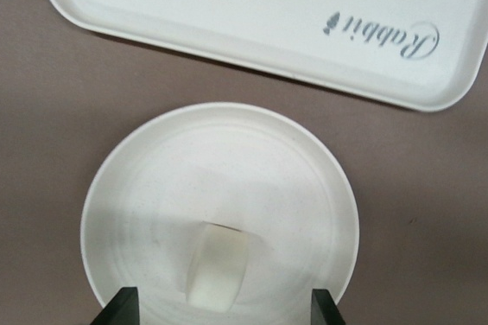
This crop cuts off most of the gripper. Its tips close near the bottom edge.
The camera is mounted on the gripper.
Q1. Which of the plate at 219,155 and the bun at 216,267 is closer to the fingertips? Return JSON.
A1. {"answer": "bun"}

